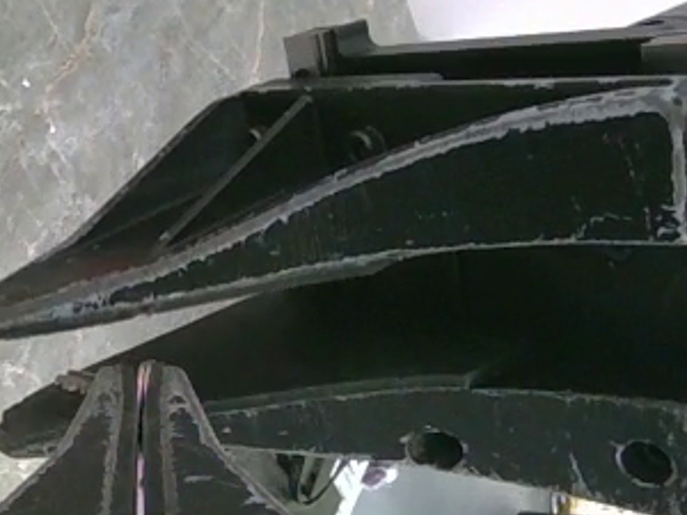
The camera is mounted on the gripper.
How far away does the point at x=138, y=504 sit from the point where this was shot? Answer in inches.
4 inches
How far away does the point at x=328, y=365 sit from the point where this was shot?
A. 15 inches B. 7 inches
B.
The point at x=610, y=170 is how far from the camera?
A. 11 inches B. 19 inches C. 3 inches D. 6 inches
D.
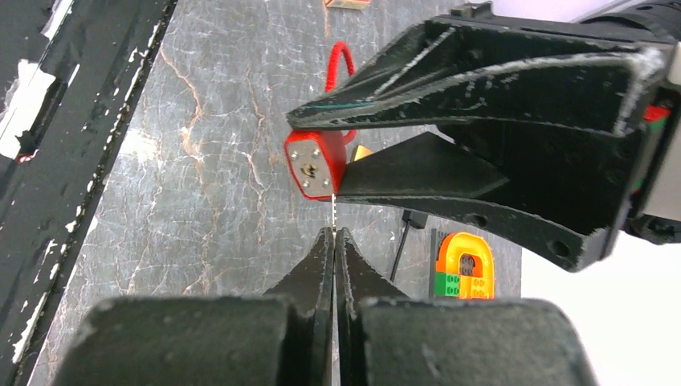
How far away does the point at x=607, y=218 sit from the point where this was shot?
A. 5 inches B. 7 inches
A.
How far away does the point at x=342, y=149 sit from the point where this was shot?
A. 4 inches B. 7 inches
B.
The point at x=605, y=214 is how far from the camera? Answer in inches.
5 inches
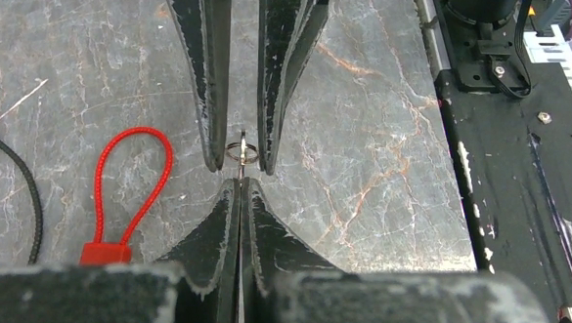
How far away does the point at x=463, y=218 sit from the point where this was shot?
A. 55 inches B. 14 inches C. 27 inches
B.
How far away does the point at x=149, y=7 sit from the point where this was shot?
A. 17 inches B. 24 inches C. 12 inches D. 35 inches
A.
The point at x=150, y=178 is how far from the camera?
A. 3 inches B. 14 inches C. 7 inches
B.
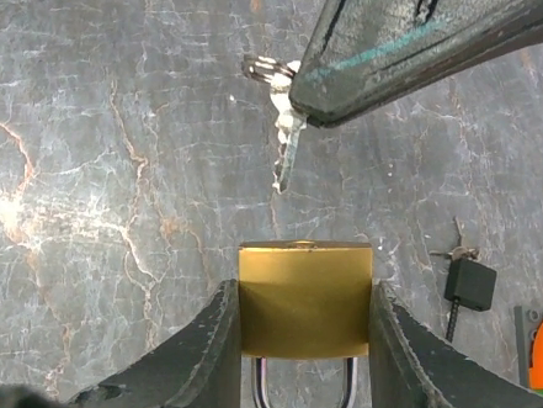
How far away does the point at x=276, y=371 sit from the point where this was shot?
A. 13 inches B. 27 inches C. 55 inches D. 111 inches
A.
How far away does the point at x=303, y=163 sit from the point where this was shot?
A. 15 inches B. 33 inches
A.
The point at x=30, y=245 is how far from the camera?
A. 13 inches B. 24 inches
A.
